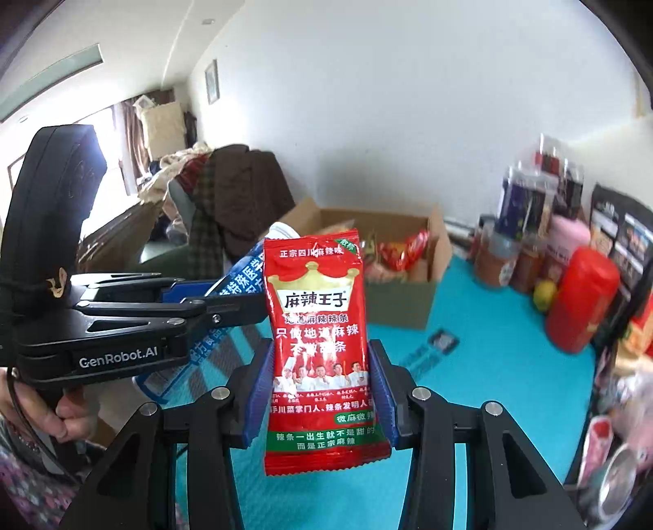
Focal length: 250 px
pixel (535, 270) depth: 344mm
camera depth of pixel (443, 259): 303mm
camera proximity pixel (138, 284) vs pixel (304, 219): Pixel (138, 284)
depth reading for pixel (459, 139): 488mm
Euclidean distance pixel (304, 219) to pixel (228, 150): 611mm
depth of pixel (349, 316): 121mm
